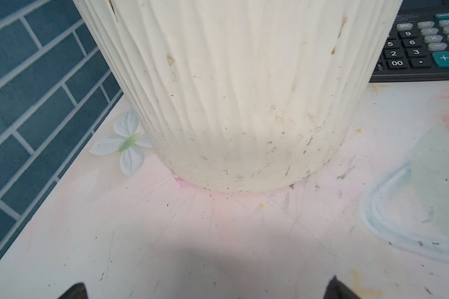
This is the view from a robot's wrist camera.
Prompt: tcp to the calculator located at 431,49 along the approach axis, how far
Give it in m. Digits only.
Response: 0.228

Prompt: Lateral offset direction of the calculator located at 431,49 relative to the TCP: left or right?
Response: right

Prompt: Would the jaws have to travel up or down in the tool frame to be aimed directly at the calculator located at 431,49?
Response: up

